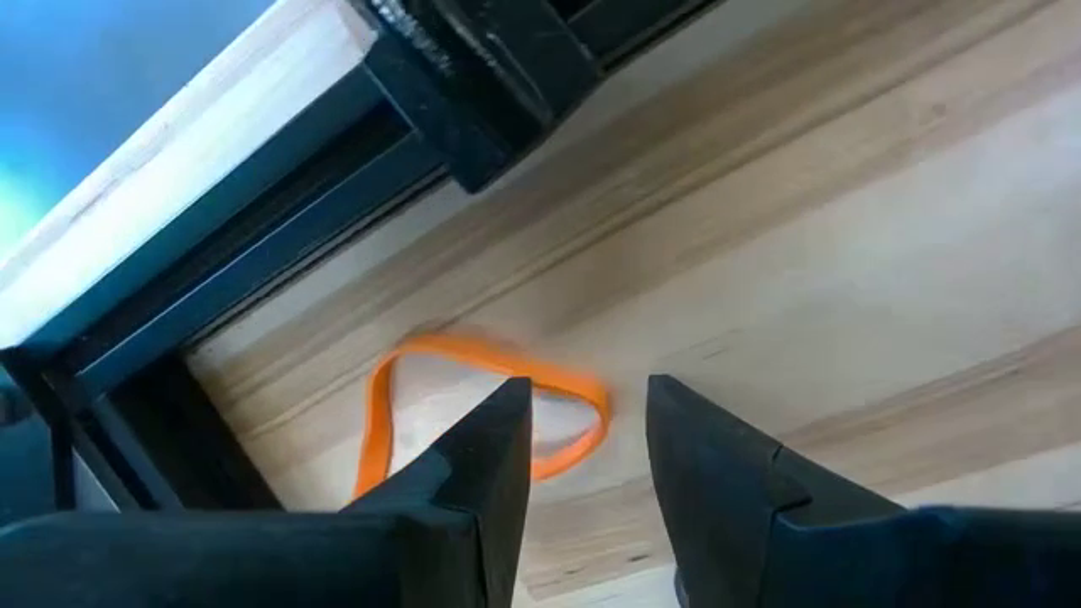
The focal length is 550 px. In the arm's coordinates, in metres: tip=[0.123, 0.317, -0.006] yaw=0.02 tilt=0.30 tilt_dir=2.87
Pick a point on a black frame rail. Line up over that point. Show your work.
Black frame rail: at (306, 222)
Spot straight below the gripper: (594, 404)
Gap right in the picture ≈ -0.048 m
Gap up in the picture ≈ 0.037 m
Picture right, in the arm's axes = (cos(yaw), sin(yaw)) = (cos(0.02), sin(0.02)) = (1.000, 0.020)
Picture up, in the arm's axes = (-sin(yaw), cos(yaw)) = (-0.020, 1.000)
Move = gap right × picture right + gap up × picture up = -0.048 × (1.000, 0.020) + 0.037 × (-0.020, 1.000) = (-0.049, 0.036) m
Goal = tip + move = (0.123, 0.317) + (-0.049, 0.036) = (0.074, 0.353) m
Length of the move = √((-0.049)² + 0.036²) = 0.061 m
Already lined up (within 0.02 m)? 0.061 ≥ 0.02, so no
